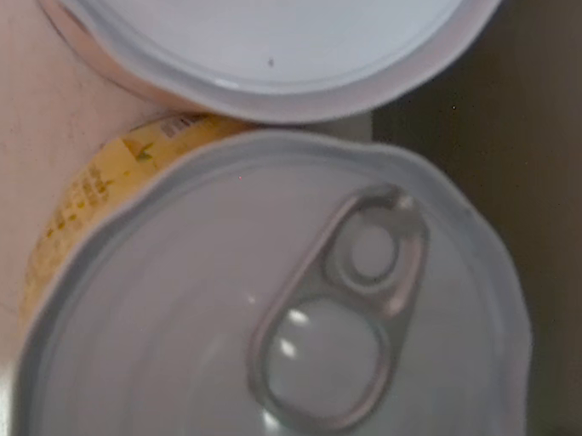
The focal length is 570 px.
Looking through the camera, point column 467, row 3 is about 0.077 m away.
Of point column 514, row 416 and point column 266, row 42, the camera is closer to point column 266, row 42.
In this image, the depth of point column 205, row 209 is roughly 0.071 m.
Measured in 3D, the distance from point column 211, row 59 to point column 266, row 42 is 0.007 m.
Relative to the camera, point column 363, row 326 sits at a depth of 0.081 m.
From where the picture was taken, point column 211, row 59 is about 0.067 m away.
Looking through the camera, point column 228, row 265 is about 0.073 m away.
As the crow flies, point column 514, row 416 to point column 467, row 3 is 0.056 m.
